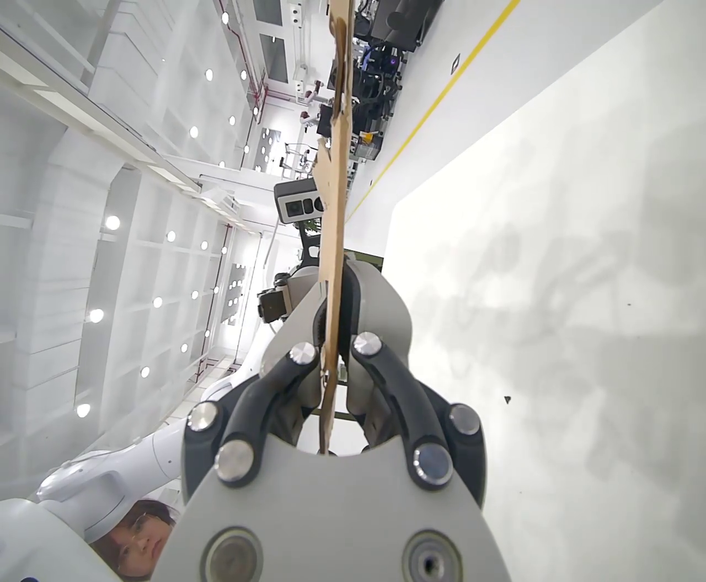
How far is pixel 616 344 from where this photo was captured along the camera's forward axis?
16.1cm

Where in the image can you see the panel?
(336, 210)

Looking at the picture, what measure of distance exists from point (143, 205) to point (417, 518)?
5.479m

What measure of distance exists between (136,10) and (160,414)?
22.092ft

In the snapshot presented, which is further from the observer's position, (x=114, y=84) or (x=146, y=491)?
(x=114, y=84)

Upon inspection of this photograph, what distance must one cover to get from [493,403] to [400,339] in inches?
9.17

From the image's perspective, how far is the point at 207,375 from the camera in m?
5.972

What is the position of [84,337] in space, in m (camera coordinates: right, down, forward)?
(-3.911, 0.944, 3.572)

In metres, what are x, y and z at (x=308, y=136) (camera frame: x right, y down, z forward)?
(-0.829, -2.789, 5.294)

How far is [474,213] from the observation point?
13.77 inches

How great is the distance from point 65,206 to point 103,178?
2.239 feet

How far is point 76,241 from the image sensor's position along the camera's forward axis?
3.348 m

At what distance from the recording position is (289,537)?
0.144ft

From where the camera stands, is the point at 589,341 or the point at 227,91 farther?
the point at 227,91

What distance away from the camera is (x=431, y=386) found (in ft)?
1.237

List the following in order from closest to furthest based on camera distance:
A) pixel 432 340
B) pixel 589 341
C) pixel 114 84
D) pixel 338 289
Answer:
1. pixel 338 289
2. pixel 589 341
3. pixel 432 340
4. pixel 114 84

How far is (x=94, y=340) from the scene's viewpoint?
367.4cm

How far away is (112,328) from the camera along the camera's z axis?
12.664ft
